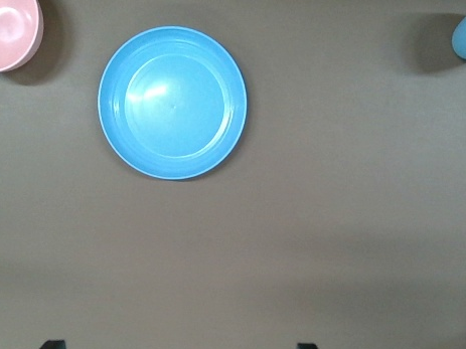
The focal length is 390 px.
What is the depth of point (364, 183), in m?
0.550
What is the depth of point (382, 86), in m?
0.528
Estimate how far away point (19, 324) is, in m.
0.600
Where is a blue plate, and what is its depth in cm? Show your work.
Location: (171, 91)
Endpoints: (172, 26), (172, 178)
Size in the image = 178 - 26 = 152 px
Physical size ≈ 19.8 cm
Depth = focal length × physical size / size in the image = 390 × 19.8 / 152 = 50.8 cm
